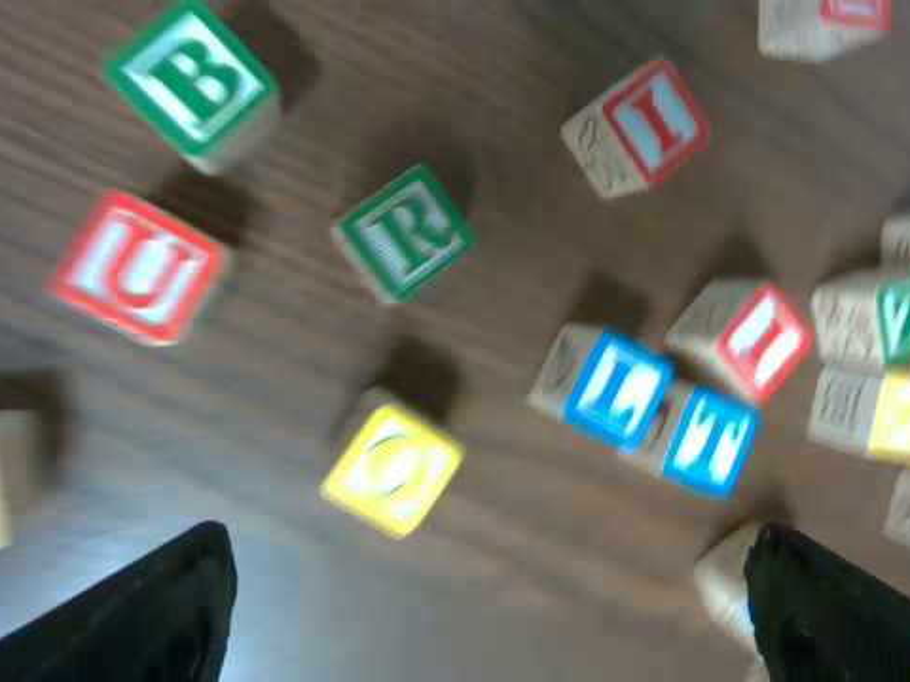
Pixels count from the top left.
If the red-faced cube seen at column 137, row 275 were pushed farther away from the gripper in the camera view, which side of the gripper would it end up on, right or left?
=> Left.
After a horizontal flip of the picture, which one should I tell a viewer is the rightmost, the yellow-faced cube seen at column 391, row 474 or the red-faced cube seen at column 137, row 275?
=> The red-faced cube.
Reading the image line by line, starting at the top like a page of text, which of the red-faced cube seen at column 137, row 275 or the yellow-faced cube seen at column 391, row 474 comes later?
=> The yellow-faced cube.
